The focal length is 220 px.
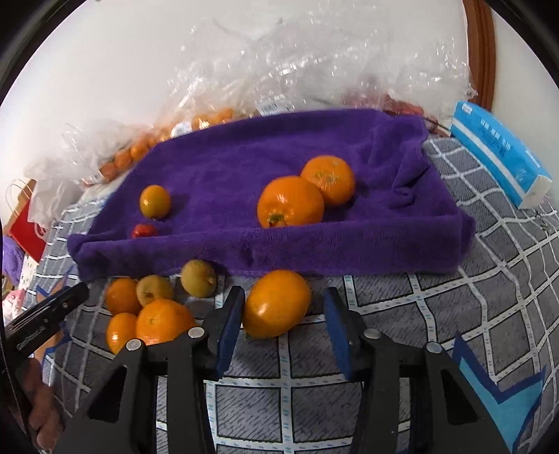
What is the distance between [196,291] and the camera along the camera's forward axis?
12.7cm

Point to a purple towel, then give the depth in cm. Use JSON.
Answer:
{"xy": [245, 168], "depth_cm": 22.5}

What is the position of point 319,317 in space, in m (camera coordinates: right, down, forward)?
(0.021, 0.046, 0.118)

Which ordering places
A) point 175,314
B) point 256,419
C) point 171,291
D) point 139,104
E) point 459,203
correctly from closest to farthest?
point 256,419, point 175,314, point 171,291, point 459,203, point 139,104

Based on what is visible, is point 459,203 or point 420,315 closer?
point 420,315

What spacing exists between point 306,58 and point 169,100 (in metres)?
0.25

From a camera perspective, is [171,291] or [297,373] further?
[171,291]

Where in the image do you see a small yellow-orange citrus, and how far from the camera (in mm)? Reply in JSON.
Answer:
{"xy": [154, 201], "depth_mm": 175}

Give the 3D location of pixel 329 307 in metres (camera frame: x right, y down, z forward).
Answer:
(0.022, 0.034, 0.100)

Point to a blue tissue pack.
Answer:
(500,157)

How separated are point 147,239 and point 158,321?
0.200ft

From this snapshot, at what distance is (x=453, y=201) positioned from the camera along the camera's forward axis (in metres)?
0.11

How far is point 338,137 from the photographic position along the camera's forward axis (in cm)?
23.7

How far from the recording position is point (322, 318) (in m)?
0.12

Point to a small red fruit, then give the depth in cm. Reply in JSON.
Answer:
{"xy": [143, 231], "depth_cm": 15.5}

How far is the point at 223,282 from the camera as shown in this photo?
0.463 ft

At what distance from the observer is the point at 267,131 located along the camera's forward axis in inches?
10.05

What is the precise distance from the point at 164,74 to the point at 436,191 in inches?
19.47

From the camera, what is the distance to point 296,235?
11.5cm

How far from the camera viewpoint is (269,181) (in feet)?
0.66

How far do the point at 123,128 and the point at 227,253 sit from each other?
374 mm
